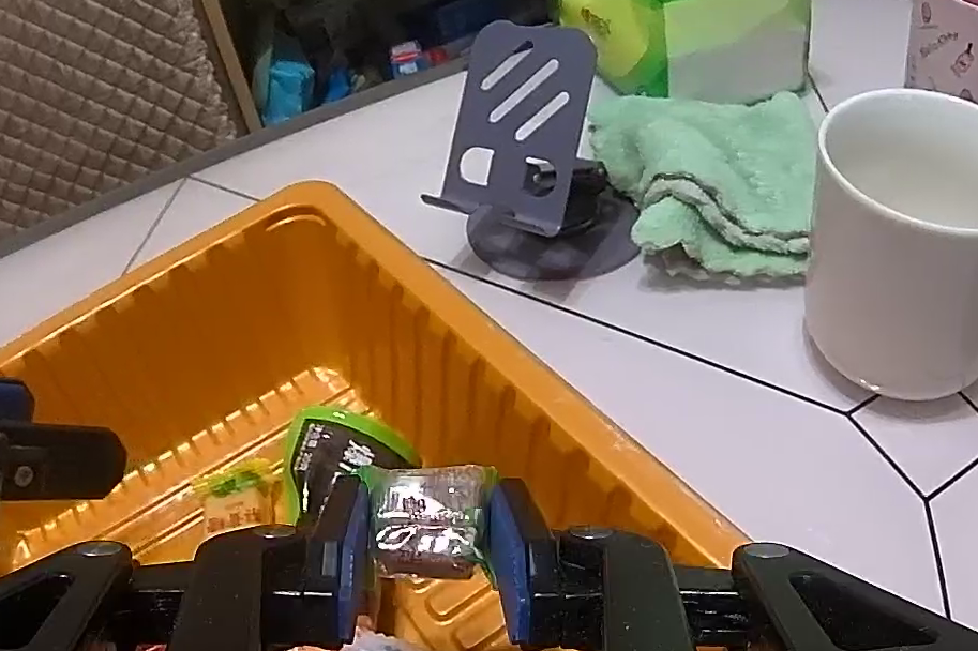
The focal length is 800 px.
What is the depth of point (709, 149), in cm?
32.3
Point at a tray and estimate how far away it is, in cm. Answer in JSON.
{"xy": [259, 302], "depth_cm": 30.8}
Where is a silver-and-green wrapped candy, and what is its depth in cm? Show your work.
Position in the image: (427, 516)
Opposite edges: (427, 468), (427, 577)
Span in pixels = 577 - 468 = 109 px
Real span ≈ 1.9 cm
Distance from the camera = focal length · real span / span in pixels = 800 · 1.9 / 109 = 13.9 cm
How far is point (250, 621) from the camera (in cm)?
7.4
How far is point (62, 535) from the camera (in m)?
0.28
